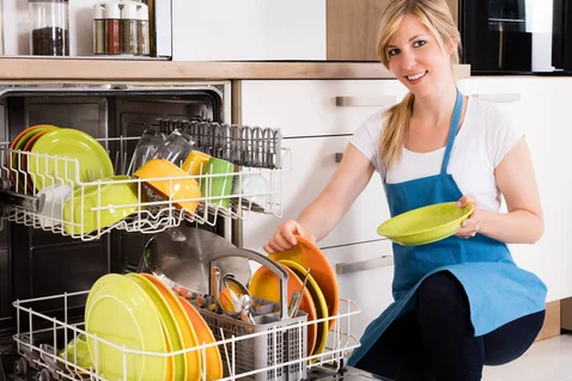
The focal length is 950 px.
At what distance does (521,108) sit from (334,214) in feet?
3.04

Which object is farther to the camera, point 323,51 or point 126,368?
point 323,51

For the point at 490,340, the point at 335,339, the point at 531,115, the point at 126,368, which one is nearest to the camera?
the point at 126,368

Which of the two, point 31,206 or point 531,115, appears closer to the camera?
point 31,206

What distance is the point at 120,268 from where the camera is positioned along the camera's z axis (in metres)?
2.13

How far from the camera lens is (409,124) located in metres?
2.12

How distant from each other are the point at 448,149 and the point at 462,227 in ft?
0.86

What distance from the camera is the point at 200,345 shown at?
138 cm

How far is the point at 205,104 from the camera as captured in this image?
82.7 inches

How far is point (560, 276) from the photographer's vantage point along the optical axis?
9.45 ft

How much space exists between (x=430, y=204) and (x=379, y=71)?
1.32 feet

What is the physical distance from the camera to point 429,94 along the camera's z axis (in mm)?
2070

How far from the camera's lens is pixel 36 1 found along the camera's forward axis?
2.11 m

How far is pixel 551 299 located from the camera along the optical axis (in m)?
2.86

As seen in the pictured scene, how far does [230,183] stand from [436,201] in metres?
0.58

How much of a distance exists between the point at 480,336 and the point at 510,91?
101 centimetres

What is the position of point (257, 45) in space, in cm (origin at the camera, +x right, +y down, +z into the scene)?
(-8, -42, 272)

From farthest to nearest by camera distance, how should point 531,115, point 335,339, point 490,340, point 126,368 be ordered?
point 531,115
point 490,340
point 335,339
point 126,368

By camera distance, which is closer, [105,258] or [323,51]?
[105,258]

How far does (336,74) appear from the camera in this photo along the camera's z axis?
2.14 m

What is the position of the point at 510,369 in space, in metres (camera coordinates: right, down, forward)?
(0.64, 0.51, 2.69)

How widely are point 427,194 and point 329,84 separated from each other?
13.7 inches

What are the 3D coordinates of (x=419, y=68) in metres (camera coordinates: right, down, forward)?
(0.29, -0.26, 2.03)
